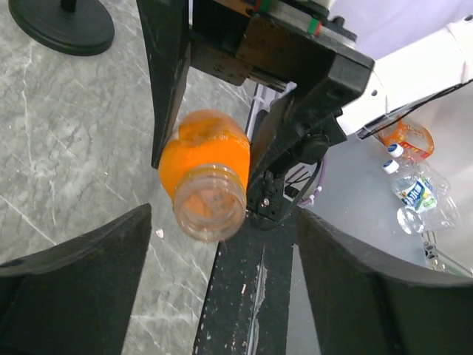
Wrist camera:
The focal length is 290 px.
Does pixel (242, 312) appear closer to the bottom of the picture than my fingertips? Yes.
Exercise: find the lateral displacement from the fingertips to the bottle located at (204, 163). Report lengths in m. 0.012 m to the left or so.
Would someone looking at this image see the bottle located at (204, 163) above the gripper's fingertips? Yes.
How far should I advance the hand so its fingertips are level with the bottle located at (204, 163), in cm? That'd be 2.8 cm.
